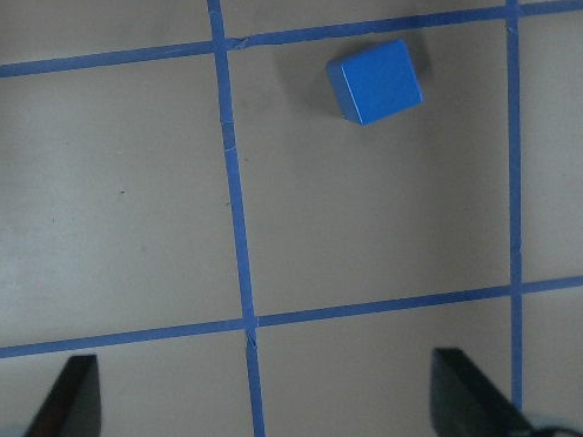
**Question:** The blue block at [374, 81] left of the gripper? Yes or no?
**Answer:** No.

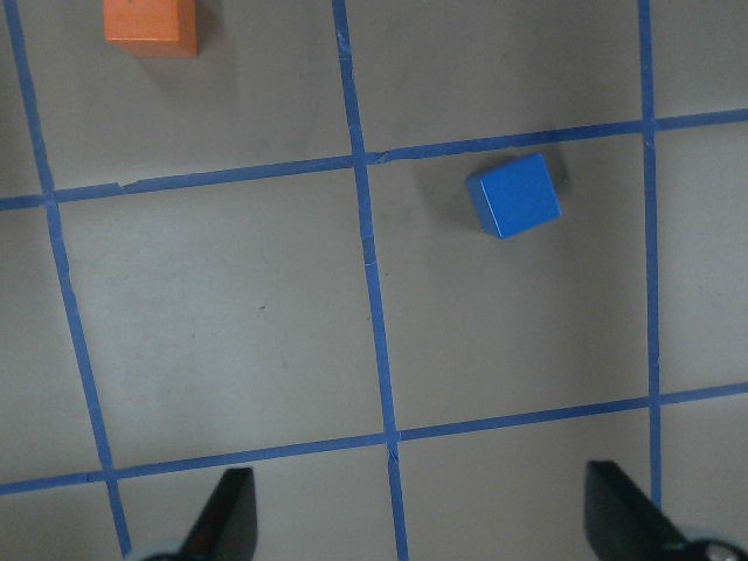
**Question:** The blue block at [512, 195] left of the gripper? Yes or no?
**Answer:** No.

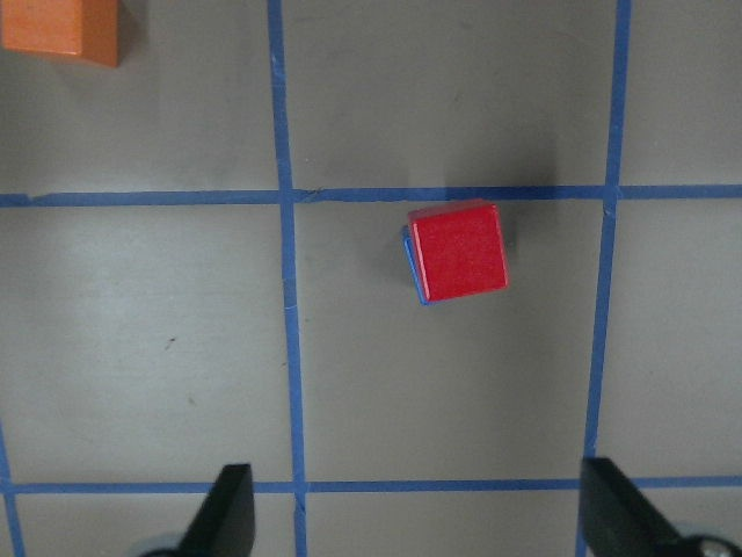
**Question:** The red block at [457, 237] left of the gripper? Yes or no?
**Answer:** No.

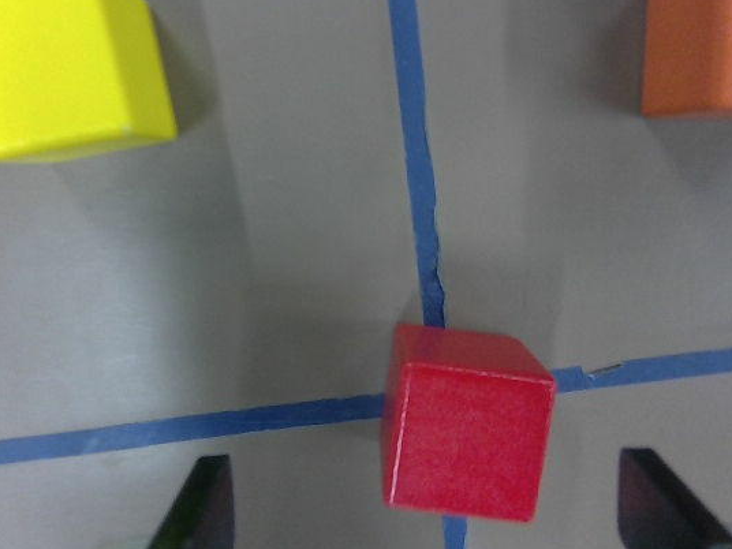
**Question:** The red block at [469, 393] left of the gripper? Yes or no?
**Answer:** No.

